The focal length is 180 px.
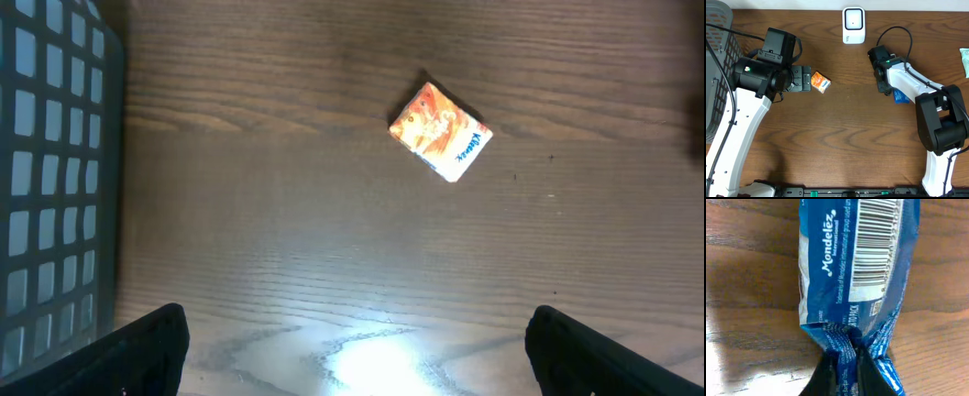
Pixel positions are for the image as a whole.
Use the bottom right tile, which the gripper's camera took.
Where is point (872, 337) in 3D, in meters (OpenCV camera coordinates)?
(0.017, 0.020, 0.088)

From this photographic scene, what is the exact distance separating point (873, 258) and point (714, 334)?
73mm

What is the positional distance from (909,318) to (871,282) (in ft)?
0.203

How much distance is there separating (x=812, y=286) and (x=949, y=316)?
11.8cm

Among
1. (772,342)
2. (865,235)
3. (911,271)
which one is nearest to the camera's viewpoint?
(865,235)

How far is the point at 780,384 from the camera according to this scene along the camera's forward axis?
0.302ft

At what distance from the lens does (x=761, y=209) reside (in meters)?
0.073

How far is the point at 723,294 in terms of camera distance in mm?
74

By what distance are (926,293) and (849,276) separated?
76mm

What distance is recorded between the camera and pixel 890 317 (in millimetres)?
89

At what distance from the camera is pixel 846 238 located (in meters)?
0.060

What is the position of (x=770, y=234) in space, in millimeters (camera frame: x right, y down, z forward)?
(-29, -27, 76)

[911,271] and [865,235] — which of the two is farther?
[911,271]

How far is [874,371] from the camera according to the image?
6.6cm

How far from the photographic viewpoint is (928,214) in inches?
4.16

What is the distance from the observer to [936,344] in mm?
134

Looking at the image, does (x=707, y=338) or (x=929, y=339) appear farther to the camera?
(x=929, y=339)
